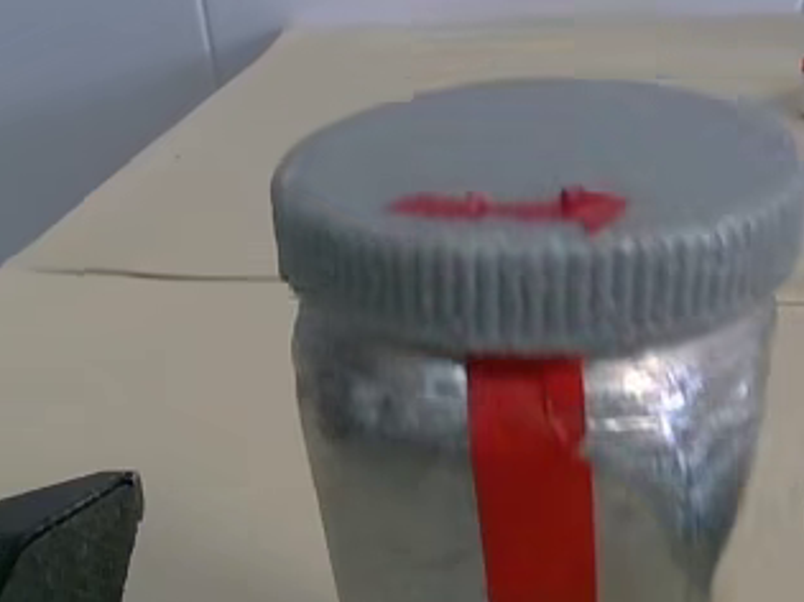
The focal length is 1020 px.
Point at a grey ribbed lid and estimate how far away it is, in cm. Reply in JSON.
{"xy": [470, 279], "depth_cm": 7.3}
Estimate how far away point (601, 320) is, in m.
0.074
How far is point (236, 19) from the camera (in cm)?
72.4
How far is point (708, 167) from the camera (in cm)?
8.1
